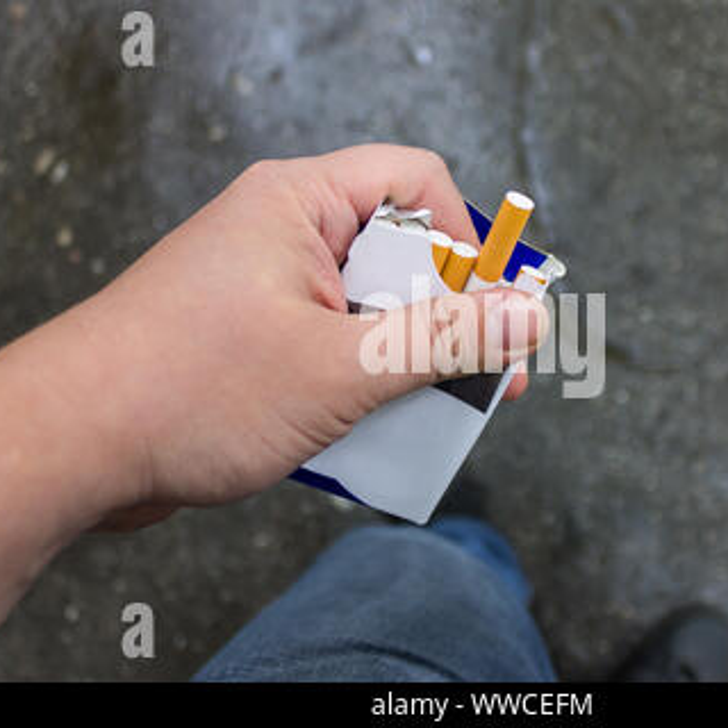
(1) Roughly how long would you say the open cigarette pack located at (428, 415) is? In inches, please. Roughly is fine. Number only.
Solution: 4
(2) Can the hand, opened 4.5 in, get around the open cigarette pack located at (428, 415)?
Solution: yes
